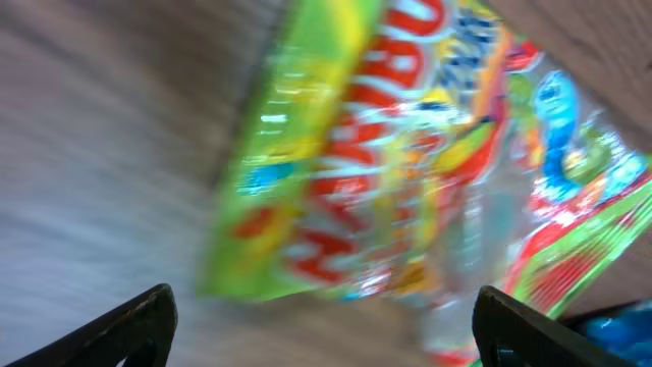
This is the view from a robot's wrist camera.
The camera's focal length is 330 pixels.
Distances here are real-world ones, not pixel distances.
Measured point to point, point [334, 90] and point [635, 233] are 22.9 centimeters apart.
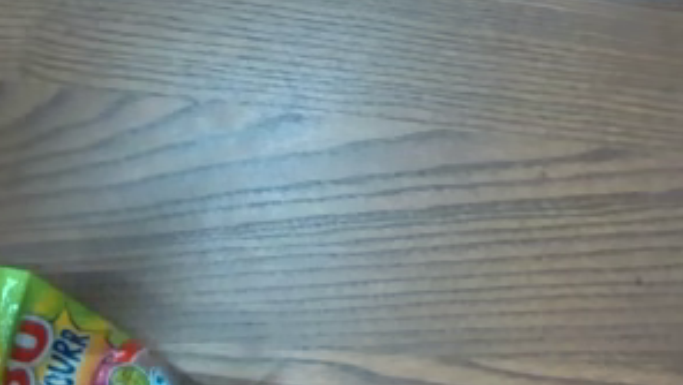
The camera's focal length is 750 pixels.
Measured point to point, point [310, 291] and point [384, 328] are 4.4 centimeters apart.
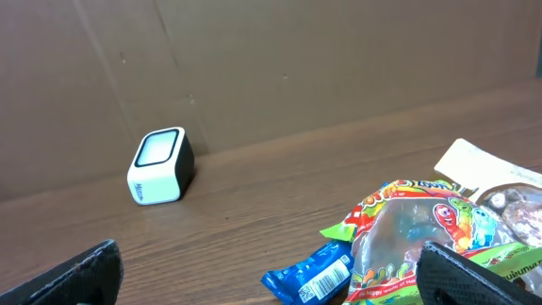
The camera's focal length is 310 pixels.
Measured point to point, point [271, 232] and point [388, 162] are 20.5 centimeters apart.
